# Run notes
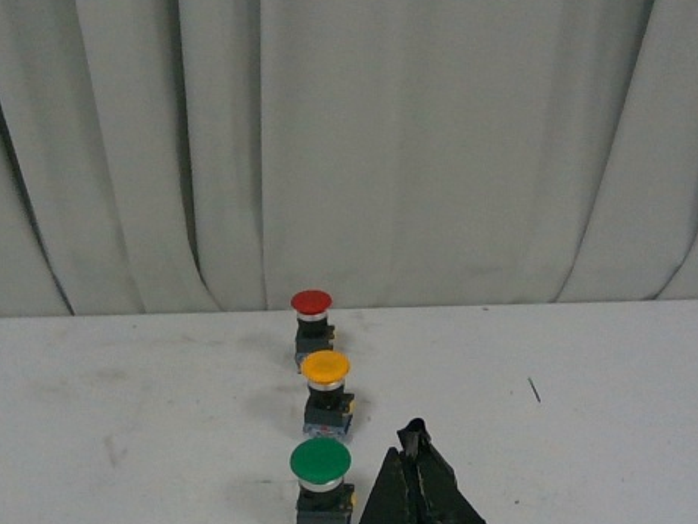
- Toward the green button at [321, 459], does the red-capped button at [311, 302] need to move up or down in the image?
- down
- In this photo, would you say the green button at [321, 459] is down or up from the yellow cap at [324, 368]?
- down
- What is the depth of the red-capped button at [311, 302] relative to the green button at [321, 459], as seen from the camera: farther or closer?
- farther
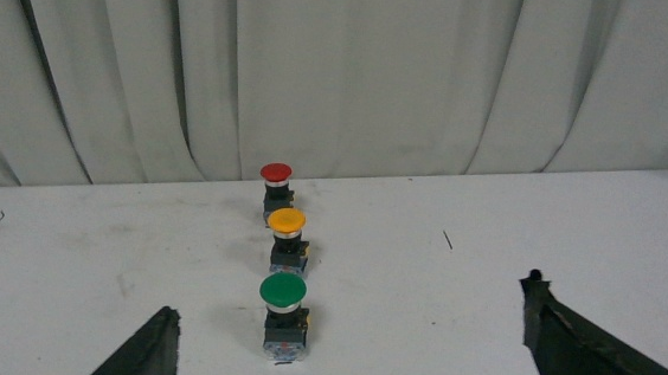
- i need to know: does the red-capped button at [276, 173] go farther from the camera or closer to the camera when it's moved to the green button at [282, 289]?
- closer
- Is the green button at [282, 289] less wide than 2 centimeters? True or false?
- false
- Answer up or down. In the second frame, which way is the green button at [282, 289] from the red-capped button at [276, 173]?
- down
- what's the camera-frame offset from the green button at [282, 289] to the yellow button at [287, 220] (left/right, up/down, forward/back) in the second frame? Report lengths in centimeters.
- right 0.3 centimeters, up 5.3 centimeters and forward 9.3 centimeters
